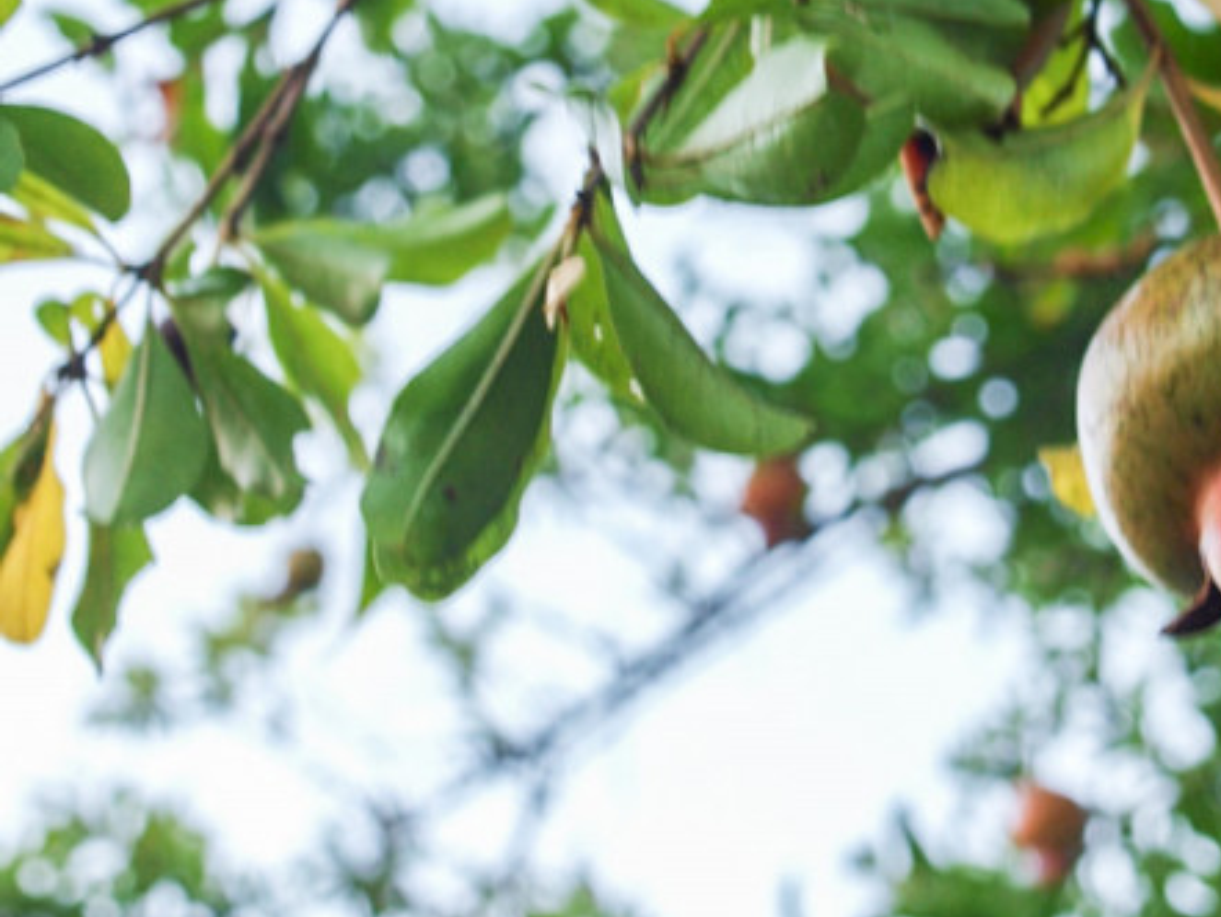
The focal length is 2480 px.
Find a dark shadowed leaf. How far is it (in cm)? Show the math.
Position in the image: (465, 446)
Edges: (401, 584), (548, 261)
Size in pixels = √((548 - 401)² + (584 - 261)²) = 355 px
True size ≈ 5.2 cm
Distance from the camera = focal length · true size / size in pixels = 2480 · 5.2 / 355 = 36.3 cm
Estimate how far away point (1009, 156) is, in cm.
39.8
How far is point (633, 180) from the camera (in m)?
0.367
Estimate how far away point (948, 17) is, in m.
0.390
